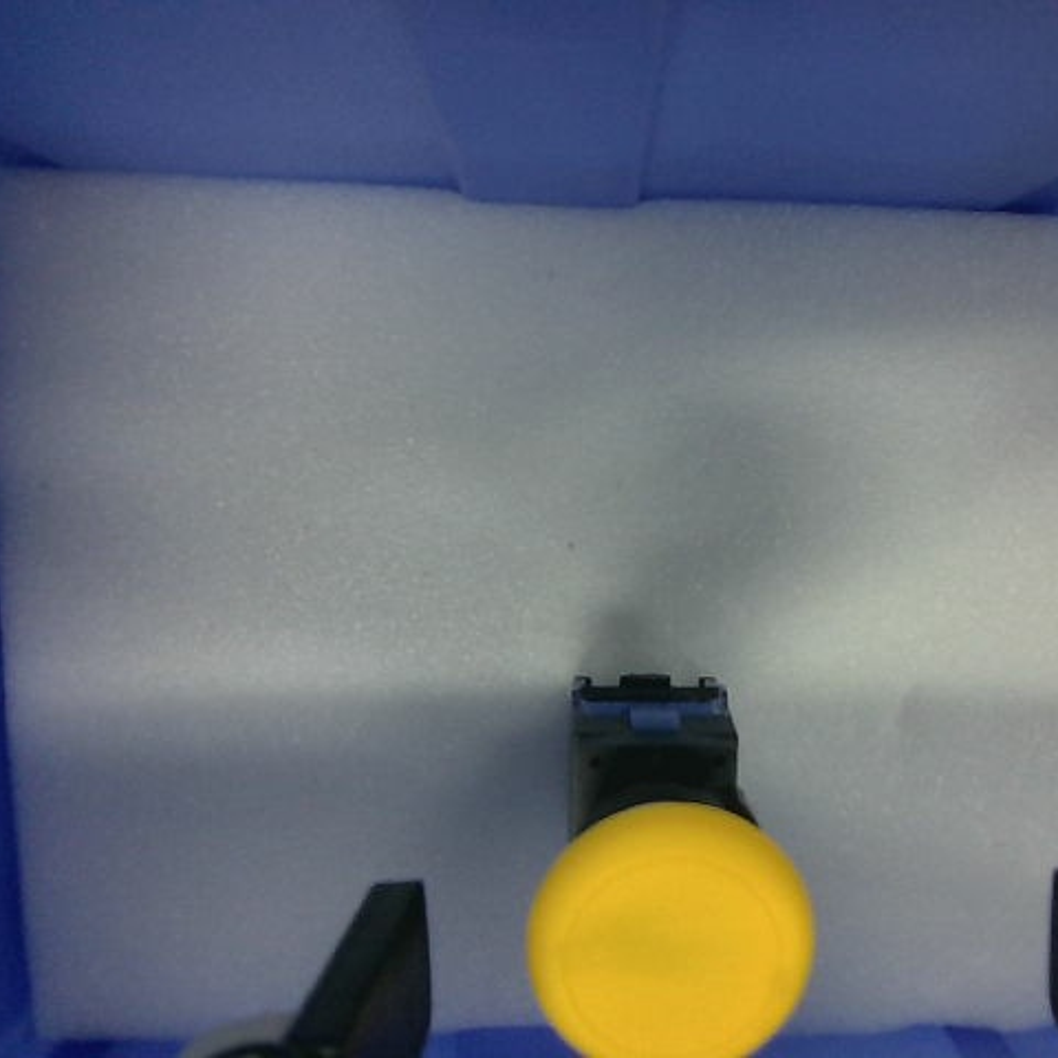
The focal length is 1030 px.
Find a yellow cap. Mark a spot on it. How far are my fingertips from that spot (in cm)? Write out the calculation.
Where the fingertips would meet: at (732, 898), depth ≈ 16.0 cm
Yellow cap: at (668, 942), depth ≈ 15.2 cm
Forward = object depth − fingertip depth = 15.2 − 16.0 = -0.8 cm
Right of the fingertips ≈ -1.0 cm
Down from the fingertips ≈ 0.4 cm
Distance = √(forward² + right² + down²) = √((-0.8)² + (-1.0)² + 0.4²) = 1.3 cm
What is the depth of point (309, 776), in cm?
22.5
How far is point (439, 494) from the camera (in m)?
0.22
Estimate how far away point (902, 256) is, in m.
0.22
